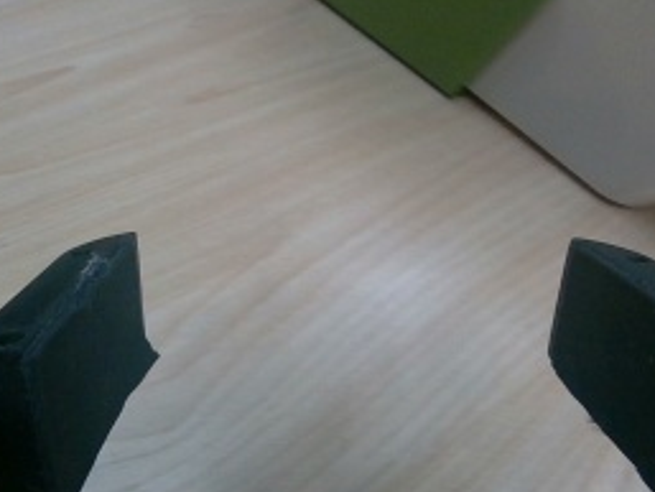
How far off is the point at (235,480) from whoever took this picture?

Around 152 millimeters.

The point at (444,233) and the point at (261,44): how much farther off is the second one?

Around 69 millimeters deeper.

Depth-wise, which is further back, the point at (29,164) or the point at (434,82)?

The point at (434,82), it's more distant.

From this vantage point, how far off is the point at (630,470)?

Roughly 163 millimeters from the viewpoint.

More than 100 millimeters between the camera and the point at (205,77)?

Yes.

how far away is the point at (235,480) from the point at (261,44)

About 212 millimeters, straight-line.

